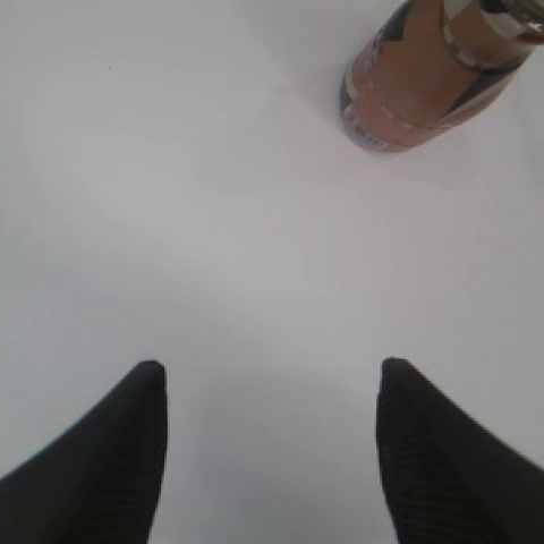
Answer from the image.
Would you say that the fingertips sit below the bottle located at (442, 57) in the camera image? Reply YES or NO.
YES.
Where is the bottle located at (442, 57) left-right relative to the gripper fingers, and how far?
Right by 6.2 cm.
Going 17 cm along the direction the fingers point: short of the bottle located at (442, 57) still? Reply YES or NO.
NO.
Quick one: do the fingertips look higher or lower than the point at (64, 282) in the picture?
Lower.
